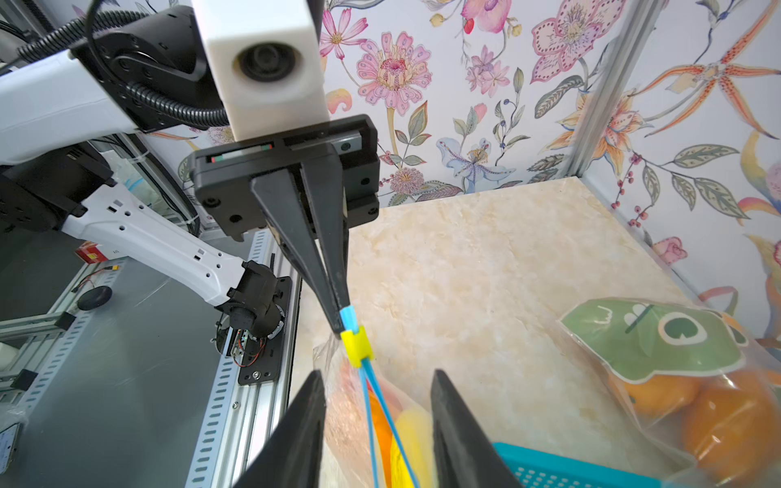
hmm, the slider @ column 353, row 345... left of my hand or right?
The slider @ column 353, row 345? left.
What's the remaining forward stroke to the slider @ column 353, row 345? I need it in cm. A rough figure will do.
It's 2 centimeters.
